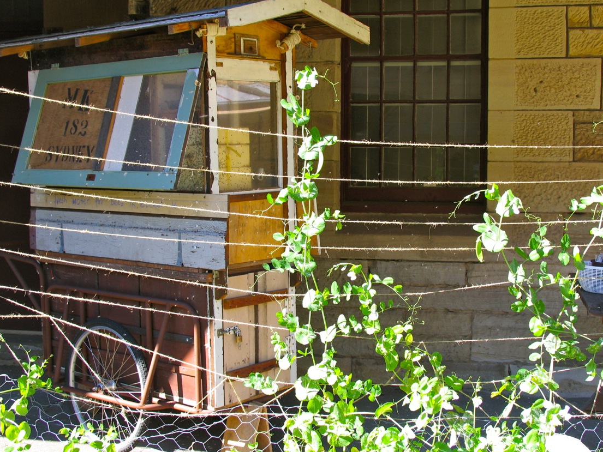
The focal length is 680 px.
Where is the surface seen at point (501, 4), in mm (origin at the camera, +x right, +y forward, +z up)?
(1513, 5125, 1677)

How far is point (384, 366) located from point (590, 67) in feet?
9.11

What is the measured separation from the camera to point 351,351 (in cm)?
550

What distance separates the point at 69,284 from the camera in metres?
4.32

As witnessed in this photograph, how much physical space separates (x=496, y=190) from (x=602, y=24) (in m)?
3.39

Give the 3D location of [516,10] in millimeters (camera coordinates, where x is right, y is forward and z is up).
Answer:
(1623, 5121, 1627)

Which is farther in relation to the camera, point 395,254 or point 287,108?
point 395,254

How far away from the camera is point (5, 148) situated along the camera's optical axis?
240 inches

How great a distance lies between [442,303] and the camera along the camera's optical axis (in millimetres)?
5333

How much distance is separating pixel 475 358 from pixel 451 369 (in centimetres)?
21

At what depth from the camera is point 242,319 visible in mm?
3941

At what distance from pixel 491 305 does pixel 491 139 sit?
1.28 m

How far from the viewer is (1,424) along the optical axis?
95.5 inches

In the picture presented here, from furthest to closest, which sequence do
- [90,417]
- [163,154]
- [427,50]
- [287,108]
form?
[427,50] > [90,417] > [163,154] > [287,108]

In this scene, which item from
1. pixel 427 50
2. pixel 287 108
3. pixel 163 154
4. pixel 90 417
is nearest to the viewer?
pixel 287 108

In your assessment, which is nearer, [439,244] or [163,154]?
[163,154]

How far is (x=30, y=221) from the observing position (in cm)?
444

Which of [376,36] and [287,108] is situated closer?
[287,108]

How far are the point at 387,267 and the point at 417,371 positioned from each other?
2.94 m

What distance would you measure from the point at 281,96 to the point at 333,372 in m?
2.18

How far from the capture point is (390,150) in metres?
5.72

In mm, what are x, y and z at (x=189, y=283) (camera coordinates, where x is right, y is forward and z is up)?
(-632, 3858, -325)

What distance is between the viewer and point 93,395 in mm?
4146
